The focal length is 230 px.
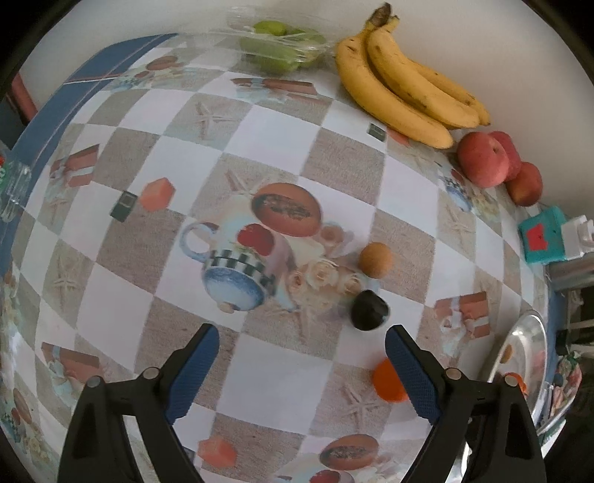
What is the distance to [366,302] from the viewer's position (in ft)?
0.467

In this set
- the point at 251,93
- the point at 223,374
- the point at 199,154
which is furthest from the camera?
the point at 251,93

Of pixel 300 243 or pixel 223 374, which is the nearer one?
pixel 223 374

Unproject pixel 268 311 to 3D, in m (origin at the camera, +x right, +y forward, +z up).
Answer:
(-0.022, 0.149, -0.034)

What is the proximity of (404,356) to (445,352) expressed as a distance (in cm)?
12.4

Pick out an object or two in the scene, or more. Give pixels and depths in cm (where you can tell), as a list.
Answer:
- brown round fruit (375, 259): 15.0 cm
- steel plate (527, 346)
- tangerine (386, 381): 13.1 cm

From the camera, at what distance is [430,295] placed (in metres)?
0.174

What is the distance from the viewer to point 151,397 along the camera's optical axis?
5.4 cm

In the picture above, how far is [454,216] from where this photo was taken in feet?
0.650

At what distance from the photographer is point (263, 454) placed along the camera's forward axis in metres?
0.124

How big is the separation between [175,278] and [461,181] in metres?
0.313

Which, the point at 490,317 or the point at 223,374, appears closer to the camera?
the point at 223,374

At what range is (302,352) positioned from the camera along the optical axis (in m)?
0.147

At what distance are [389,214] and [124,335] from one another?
9.08 inches

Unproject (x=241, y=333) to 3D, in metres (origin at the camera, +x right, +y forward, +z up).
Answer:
(-0.040, 0.142, -0.048)

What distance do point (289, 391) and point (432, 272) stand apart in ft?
0.506

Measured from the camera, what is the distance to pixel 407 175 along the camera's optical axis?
0.194 metres

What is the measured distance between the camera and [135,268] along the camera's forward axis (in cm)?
13.5
